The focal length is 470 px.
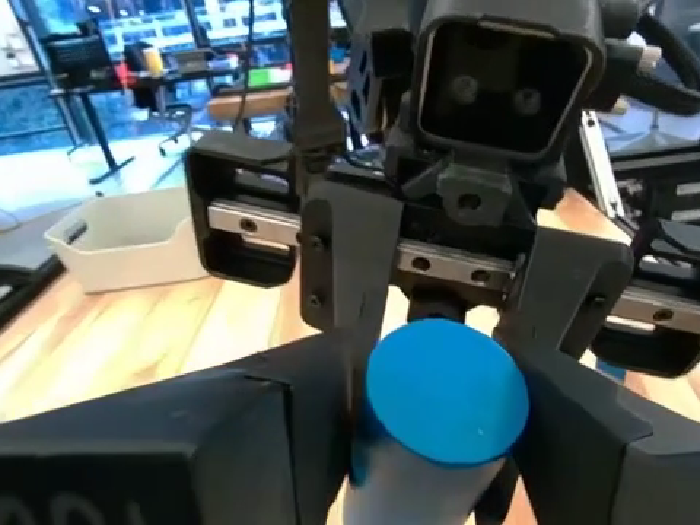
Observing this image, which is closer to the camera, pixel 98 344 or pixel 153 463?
pixel 153 463

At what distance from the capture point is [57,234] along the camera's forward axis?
0.59m

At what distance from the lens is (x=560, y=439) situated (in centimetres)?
6.9

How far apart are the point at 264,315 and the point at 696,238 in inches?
16.29

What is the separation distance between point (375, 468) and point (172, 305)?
1.650 ft

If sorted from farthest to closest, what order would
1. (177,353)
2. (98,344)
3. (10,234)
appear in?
(10,234) > (98,344) > (177,353)

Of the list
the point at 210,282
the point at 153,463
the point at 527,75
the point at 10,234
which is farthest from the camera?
the point at 10,234

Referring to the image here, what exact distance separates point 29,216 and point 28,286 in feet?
11.32

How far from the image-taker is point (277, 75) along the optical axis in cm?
205.7

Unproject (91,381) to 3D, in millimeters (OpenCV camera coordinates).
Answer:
(-237, 109, 444)

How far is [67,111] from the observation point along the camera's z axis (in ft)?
12.87

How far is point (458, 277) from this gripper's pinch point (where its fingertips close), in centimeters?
5.3

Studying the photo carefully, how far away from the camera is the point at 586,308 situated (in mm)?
128

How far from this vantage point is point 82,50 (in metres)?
3.68

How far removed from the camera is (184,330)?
49.7cm

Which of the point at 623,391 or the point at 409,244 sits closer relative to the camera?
the point at 623,391

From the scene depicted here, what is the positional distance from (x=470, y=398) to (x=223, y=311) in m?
0.47

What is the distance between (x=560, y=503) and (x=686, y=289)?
11.0 cm

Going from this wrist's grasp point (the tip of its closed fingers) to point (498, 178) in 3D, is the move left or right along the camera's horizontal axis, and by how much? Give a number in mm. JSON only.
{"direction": "right", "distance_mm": 27}

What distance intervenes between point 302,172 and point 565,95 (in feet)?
0.27

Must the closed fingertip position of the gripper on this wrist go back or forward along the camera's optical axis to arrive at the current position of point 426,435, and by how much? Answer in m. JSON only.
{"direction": "back", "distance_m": 0.034}

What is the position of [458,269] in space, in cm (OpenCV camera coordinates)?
(3.6, 0.2, 15.3)

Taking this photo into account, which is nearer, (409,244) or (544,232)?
(544,232)

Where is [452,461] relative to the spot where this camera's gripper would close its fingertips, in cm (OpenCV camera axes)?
(-0.1, 1.1, -3.6)

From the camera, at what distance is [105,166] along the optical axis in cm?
396.3

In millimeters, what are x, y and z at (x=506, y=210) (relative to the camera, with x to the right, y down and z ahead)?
(50, -16, 147)

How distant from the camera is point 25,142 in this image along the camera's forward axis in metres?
4.13
